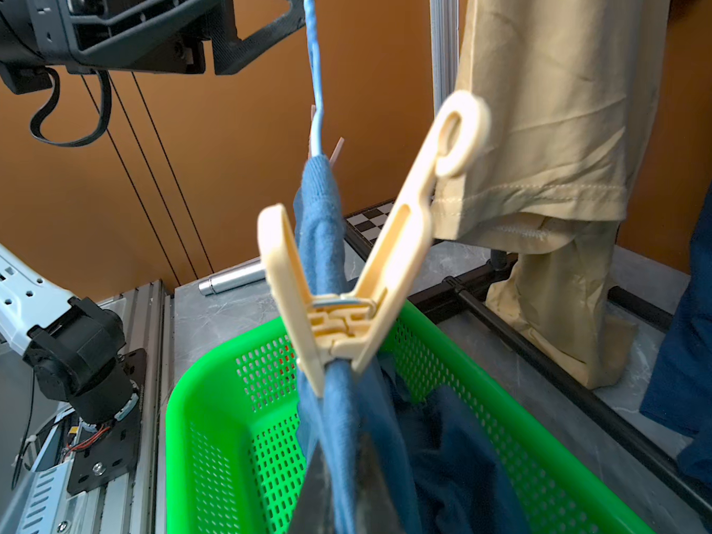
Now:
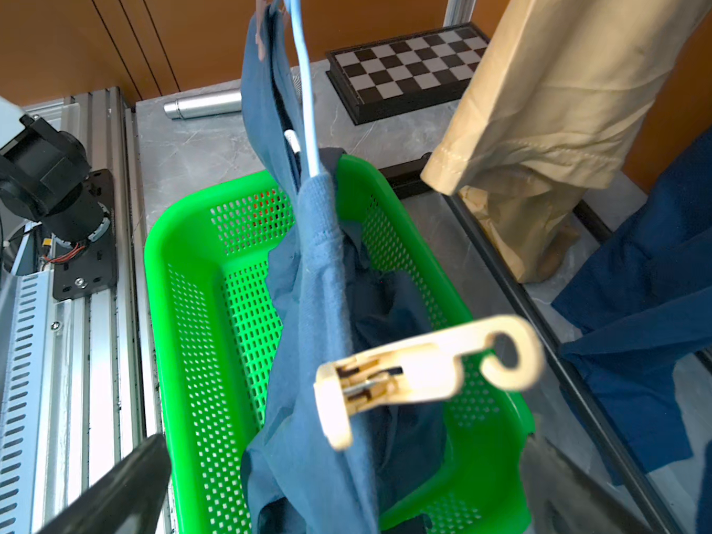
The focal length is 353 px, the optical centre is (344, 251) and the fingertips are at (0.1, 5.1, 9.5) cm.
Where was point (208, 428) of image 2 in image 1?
out of view
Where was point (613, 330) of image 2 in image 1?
out of view
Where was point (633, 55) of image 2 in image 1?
[580, 83]
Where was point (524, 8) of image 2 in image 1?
[468, 64]
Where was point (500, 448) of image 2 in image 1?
out of view
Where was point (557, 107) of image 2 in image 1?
[534, 147]
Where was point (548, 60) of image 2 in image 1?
[507, 103]
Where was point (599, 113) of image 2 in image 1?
[575, 140]
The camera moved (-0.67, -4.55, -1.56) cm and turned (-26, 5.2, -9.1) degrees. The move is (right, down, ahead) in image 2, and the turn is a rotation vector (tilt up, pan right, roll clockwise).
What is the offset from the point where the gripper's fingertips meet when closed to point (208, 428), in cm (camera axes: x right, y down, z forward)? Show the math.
In image 1: out of view, so can't triangulate
Depth by eye: about 30.5 cm
Right of the camera: about -11.8 cm
Down from the camera: about 14.2 cm
From the fingertips = (right, down, depth) - fingertips = (-11.8, 14.2, 30.5) - (0.1, 5.1, 9.5) = (-11.9, 9.1, 21.0) cm
If I closed now, would that point be between the fingertips? no
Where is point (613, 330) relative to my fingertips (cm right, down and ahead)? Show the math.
In image 1: out of view, so can't triangulate
Depth by eye: about 26.6 cm
Right of the camera: about 20.3 cm
Down from the camera: about 5.6 cm
From the fingertips = (right, down, depth) - fingertips = (20.3, 5.6, 26.6) - (0.1, 5.1, 9.5) = (20.2, 0.5, 17.1) cm
If I closed now, would that point be between the fingertips? no
